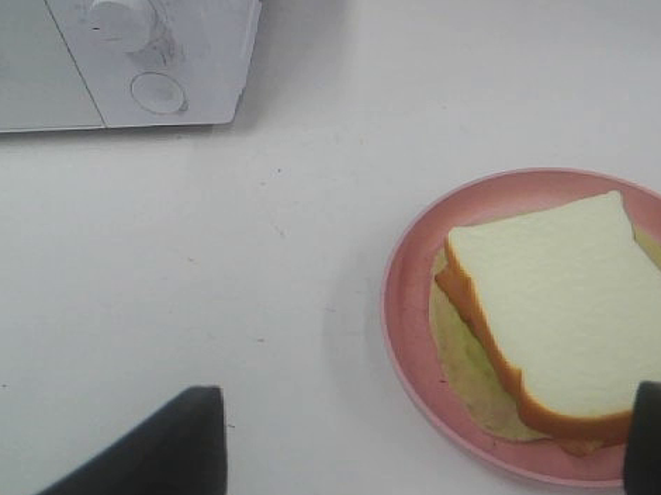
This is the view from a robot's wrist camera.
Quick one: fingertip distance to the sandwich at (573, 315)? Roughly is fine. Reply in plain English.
Distance from the claw tips to the sandwich at (573, 315) is estimated at 10 inches.
